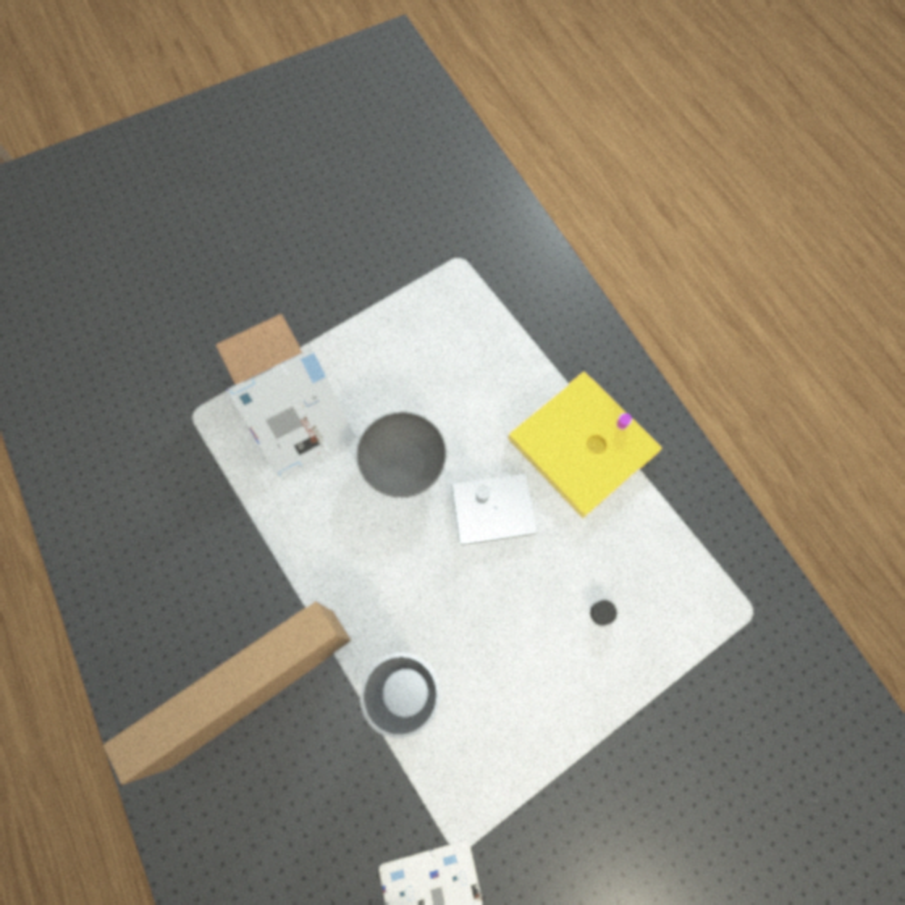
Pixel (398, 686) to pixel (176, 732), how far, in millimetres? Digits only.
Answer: 207
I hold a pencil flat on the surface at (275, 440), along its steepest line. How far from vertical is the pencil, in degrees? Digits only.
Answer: 45
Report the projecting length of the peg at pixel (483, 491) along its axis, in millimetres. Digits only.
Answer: 26
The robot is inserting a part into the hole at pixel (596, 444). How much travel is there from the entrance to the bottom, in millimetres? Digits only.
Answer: 13
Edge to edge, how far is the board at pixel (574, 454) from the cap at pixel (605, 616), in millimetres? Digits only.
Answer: 90
